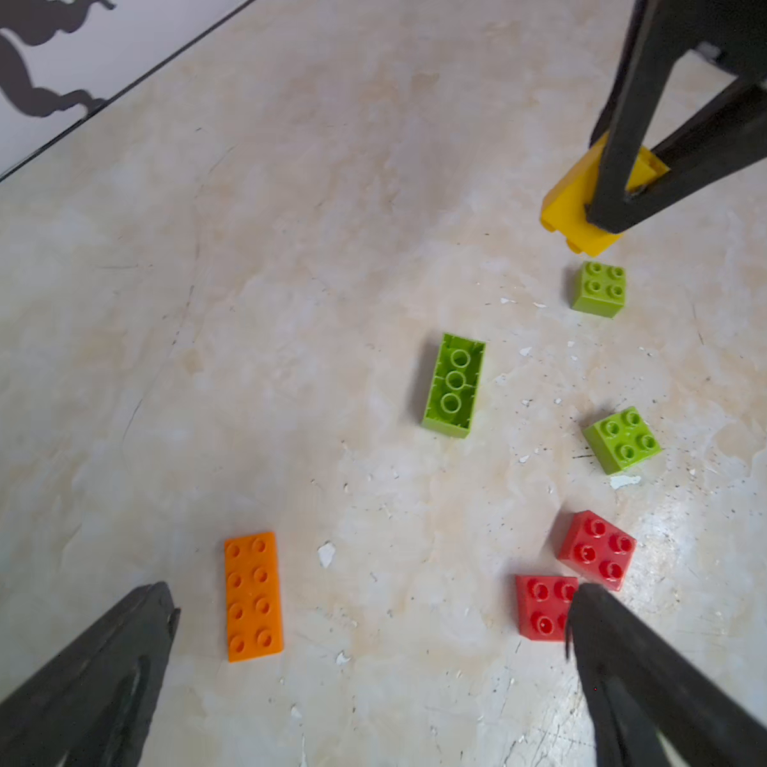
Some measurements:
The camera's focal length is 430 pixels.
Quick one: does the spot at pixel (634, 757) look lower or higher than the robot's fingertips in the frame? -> lower
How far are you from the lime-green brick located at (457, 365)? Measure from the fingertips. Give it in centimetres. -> 23.2
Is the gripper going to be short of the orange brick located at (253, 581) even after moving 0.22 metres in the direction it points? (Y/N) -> N
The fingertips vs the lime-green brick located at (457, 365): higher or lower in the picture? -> lower
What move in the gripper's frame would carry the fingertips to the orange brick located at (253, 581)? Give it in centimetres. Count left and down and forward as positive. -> 6.7, 14.1, 11.7
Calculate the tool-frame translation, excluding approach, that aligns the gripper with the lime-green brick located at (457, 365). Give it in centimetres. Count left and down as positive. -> -6.9, 5.2
